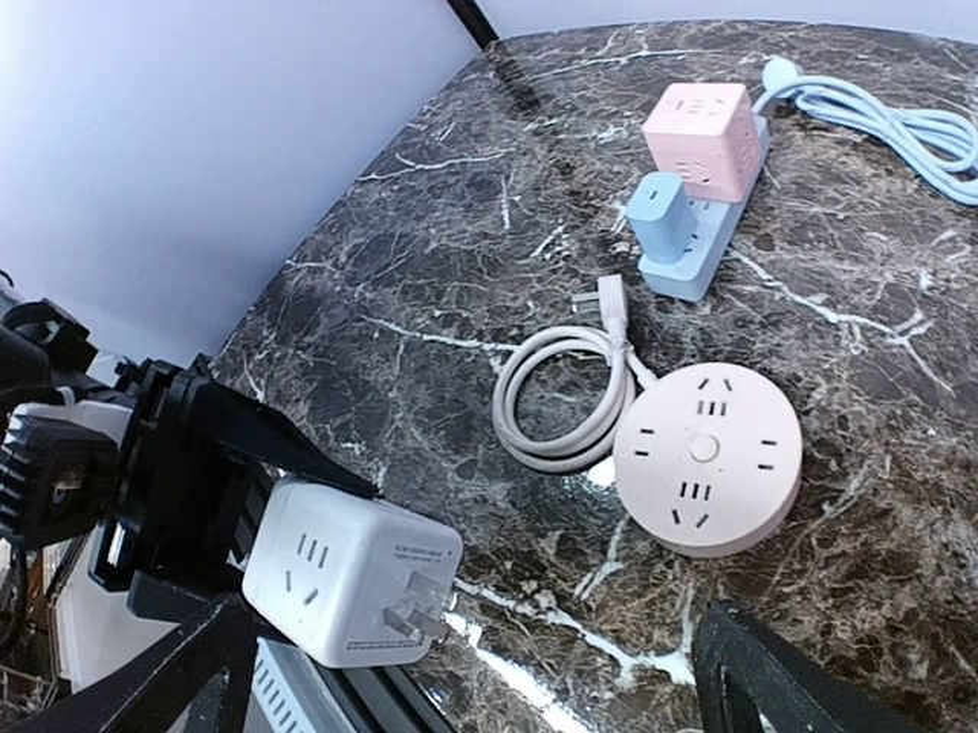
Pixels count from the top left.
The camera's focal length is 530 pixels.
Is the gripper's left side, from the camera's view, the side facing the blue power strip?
no

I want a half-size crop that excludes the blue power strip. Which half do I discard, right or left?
right

